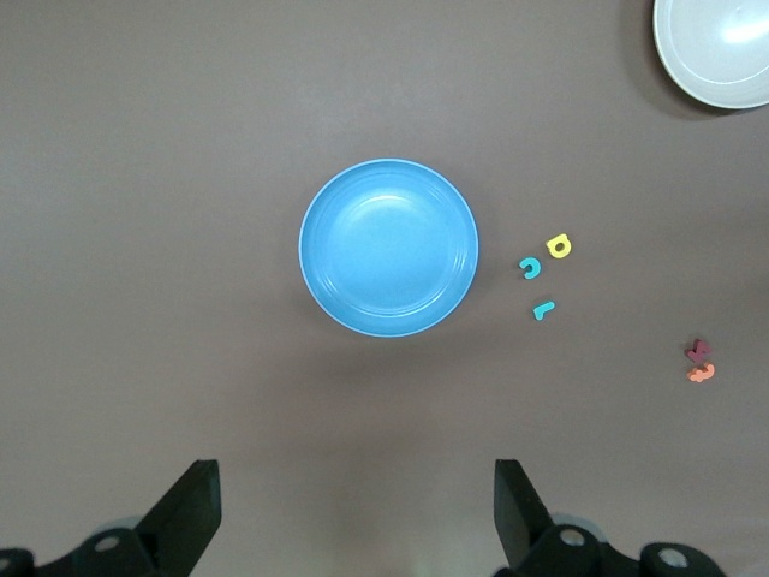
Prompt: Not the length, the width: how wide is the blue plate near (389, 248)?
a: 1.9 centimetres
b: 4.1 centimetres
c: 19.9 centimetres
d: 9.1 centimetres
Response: c

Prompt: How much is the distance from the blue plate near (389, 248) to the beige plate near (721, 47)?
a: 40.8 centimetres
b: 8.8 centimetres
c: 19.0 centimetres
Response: a

